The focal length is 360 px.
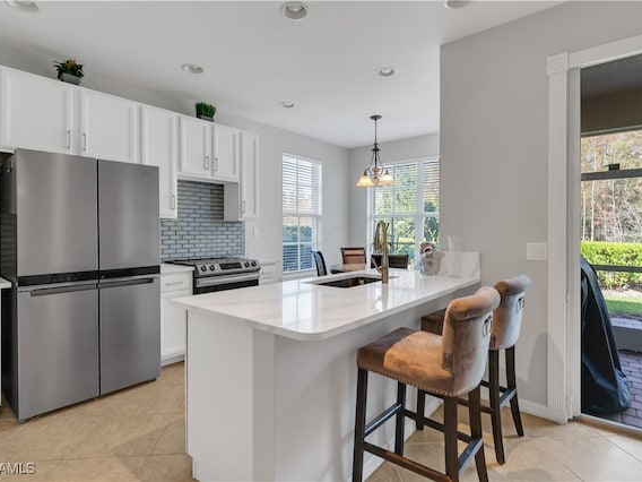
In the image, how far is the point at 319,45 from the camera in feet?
9.50

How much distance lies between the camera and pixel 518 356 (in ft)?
8.51

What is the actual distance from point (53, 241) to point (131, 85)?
1.91 m

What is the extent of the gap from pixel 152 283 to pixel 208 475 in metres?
1.81

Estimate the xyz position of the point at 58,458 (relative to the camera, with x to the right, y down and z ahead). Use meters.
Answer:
(-1.49, 1.23, 2.04)

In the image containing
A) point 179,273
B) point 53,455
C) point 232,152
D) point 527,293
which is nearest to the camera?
point 53,455

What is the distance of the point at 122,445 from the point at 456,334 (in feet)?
6.79

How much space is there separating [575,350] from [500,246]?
0.83 m

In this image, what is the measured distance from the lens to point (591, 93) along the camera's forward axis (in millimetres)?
2716

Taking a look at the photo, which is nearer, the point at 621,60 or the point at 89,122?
the point at 621,60

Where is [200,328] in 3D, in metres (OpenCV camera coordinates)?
(-0.58, 0.42, 1.75)

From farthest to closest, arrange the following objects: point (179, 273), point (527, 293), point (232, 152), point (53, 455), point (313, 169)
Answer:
point (313, 169) > point (232, 152) > point (179, 273) > point (527, 293) > point (53, 455)

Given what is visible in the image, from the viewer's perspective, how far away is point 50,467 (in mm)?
1961

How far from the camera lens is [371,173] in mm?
6271

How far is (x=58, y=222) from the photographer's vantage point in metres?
2.55

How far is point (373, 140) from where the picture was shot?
6044 millimetres

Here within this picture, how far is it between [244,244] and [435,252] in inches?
106

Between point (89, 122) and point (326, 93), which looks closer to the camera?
point (89, 122)

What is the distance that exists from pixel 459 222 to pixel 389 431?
163cm

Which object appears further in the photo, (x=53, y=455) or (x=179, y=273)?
(x=179, y=273)

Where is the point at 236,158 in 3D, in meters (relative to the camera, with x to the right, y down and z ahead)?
(-0.97, -0.95, 4.18)

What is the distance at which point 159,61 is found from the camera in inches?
124

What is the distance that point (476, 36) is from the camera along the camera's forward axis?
2.73 metres
